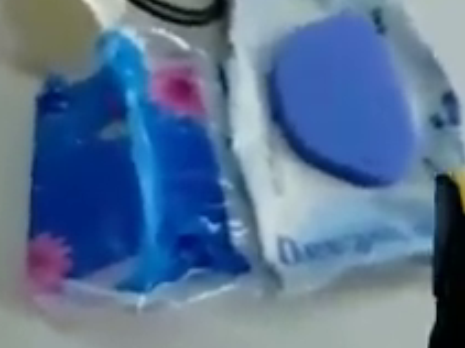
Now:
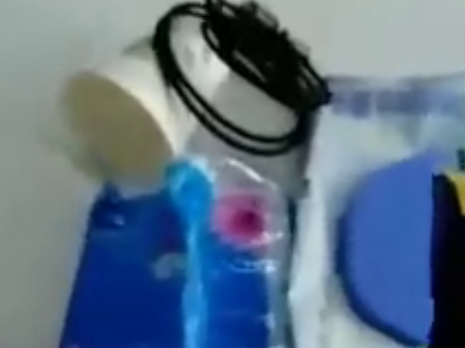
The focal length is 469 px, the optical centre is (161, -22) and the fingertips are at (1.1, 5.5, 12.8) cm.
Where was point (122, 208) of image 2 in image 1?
[65, 94]
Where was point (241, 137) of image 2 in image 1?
[165, 9]
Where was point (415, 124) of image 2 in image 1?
out of view
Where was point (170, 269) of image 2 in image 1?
[116, 134]
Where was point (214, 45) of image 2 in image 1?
out of view
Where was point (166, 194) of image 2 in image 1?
[103, 72]
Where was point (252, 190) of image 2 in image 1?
[183, 61]
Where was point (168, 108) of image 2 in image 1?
out of view
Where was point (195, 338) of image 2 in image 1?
[151, 193]
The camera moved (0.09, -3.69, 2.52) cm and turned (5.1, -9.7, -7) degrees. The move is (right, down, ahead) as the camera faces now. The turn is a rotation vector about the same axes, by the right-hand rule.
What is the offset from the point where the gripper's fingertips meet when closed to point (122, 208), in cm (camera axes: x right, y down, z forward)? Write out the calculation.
Same point in image 1: (65, 94)
Lens distortion: too large to triangulate
Estimated depth ~ 21.4 cm
Right of the camera ~ -1.9 cm
Down from the camera ~ 11.5 cm
Offset = (right, down, depth) - fingertips = (-1.9, 11.5, 21.4) - (1.1, 5.5, 12.8) = (-3.0, 6.0, 8.6) cm
Would the fingertips close on that exact spot? no
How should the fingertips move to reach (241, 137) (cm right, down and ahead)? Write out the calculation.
Same point in image 1: (165, 9)
Lens distortion: too large to triangulate
Estimated depth ~ 24.4 cm
Right of the camera ~ 4.4 cm
Down from the camera ~ 8.7 cm
Offset = (right, down, depth) - fingertips = (4.4, 8.7, 24.4) - (1.1, 5.5, 12.8) = (3.3, 3.2, 11.6) cm
Would the fingertips close on that exact spot? no
